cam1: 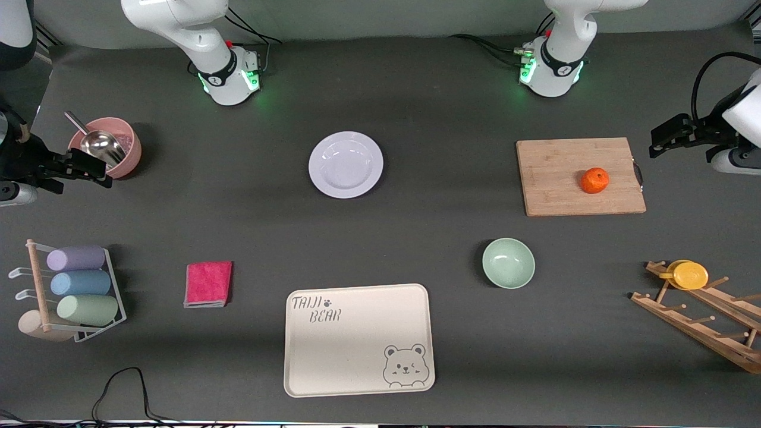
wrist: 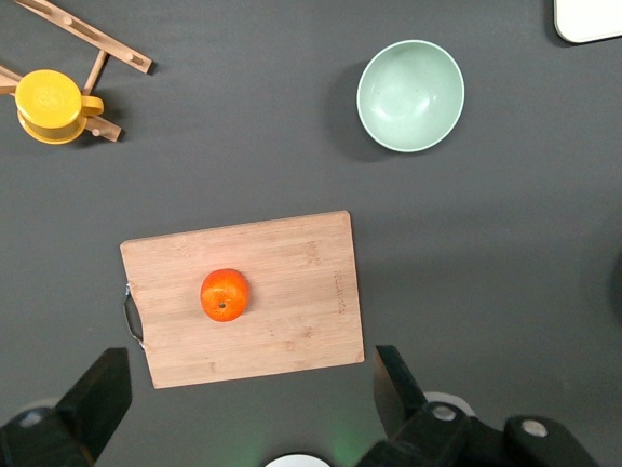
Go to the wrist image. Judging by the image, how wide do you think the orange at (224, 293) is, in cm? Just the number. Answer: 6.7
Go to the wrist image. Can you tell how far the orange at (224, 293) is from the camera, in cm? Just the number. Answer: 55.5
